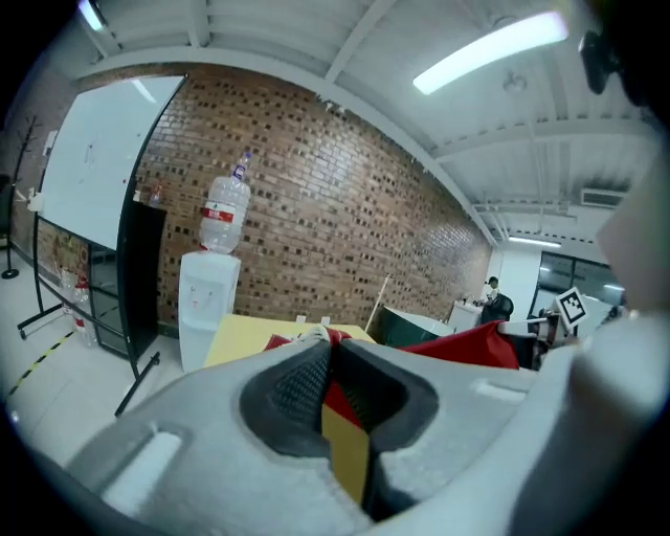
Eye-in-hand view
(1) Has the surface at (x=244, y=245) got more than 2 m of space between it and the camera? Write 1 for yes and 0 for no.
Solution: 0
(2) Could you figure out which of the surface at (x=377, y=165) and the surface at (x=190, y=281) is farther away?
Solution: the surface at (x=377, y=165)
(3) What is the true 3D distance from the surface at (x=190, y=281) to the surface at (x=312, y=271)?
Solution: approx. 0.92 m
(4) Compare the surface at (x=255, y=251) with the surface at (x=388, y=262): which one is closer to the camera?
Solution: the surface at (x=255, y=251)
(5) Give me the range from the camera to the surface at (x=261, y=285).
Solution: approx. 1.22 m
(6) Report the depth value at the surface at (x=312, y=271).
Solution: approx. 1.38 m
